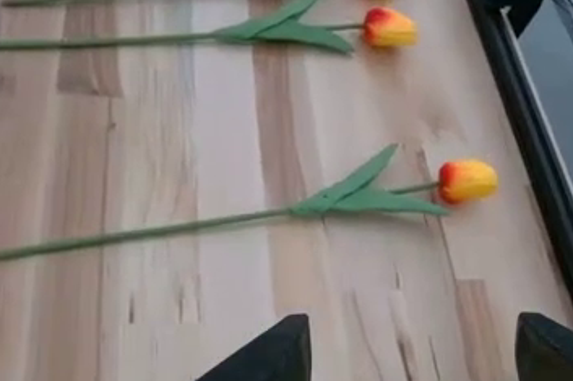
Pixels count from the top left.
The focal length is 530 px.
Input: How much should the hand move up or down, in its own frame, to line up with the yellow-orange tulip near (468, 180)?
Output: down 3.3 centimetres
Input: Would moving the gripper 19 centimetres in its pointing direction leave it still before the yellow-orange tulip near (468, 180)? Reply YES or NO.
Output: YES
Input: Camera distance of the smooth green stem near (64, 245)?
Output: 29.9 centimetres
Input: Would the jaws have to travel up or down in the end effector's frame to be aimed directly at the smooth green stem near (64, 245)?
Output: down
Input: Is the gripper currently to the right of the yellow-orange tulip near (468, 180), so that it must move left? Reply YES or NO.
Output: NO
